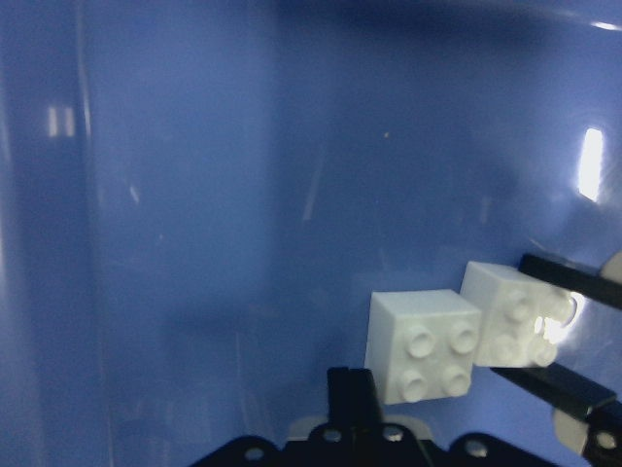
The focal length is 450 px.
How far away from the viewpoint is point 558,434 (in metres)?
0.153

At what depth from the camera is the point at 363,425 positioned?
0.121 m

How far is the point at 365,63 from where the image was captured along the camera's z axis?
5.34 inches

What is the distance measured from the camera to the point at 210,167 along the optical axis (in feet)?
0.433

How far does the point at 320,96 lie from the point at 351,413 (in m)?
0.092

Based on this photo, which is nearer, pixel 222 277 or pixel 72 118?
pixel 72 118

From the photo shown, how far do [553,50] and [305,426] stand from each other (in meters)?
0.155

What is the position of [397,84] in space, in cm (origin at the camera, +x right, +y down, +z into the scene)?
(2.6, -4.7, 14.0)

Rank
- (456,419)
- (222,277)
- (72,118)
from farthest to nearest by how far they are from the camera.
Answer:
(456,419)
(222,277)
(72,118)

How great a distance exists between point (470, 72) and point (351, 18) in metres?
0.044

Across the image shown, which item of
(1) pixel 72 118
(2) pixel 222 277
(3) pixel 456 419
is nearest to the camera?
(1) pixel 72 118

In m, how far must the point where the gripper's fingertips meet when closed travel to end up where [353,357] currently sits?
0.014

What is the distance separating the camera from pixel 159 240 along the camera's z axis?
13.4cm

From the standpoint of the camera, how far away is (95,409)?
0.465 ft

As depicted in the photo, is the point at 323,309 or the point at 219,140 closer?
the point at 219,140

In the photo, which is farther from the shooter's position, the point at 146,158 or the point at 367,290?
the point at 367,290

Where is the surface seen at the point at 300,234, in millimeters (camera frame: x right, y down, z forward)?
(-4, 0, 145)

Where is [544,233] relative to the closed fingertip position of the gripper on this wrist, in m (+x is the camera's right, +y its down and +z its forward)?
(0.076, -0.058, 0.011)

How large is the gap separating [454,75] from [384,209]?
0.048 metres

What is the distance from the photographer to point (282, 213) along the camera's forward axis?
0.142 m

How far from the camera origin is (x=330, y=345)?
16.0 cm

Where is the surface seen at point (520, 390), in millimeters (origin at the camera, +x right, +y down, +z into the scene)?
(88, 66, 192)

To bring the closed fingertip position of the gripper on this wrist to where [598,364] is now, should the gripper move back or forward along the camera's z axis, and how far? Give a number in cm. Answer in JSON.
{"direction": "forward", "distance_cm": 4.0}

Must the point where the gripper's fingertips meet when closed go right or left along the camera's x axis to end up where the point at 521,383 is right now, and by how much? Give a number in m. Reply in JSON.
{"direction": "right", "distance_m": 0.062}

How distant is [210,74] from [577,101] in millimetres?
127

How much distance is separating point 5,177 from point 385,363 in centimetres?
12.2

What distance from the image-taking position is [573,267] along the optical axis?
0.159 metres
